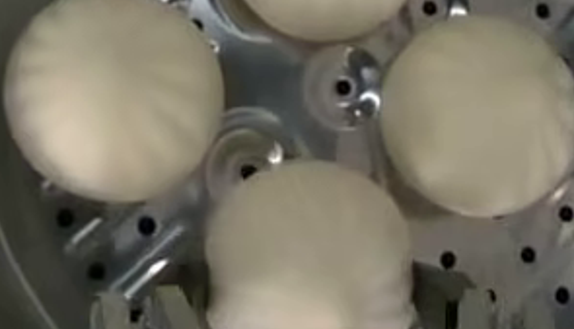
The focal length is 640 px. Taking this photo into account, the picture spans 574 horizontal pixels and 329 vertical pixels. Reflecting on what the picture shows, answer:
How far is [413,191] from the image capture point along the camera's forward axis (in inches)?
10.42

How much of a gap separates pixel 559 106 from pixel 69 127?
17.2 cm

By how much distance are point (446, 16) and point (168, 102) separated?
123 millimetres

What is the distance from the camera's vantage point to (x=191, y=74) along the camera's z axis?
0.224 m

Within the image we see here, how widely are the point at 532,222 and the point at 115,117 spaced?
16.8cm

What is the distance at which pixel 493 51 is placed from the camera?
0.762 feet

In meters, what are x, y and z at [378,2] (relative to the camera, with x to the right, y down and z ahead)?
(0.034, -0.060, 0.235)

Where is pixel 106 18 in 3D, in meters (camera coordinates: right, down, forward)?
(-0.067, -0.054, 0.234)

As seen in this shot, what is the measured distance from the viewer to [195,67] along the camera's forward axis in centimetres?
22.6

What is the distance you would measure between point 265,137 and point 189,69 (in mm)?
46

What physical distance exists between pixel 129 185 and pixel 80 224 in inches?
1.82

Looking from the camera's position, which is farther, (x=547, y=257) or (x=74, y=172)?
(x=547, y=257)

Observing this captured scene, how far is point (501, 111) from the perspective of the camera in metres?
0.228

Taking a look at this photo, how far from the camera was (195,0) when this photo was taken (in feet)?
0.829

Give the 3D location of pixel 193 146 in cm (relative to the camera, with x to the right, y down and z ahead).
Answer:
(-3.3, -0.6, 22.6)

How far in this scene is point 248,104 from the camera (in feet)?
0.831

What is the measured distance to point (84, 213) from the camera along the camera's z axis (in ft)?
0.827

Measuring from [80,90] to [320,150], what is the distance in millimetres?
96

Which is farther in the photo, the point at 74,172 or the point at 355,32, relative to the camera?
the point at 355,32

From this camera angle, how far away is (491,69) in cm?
22.9
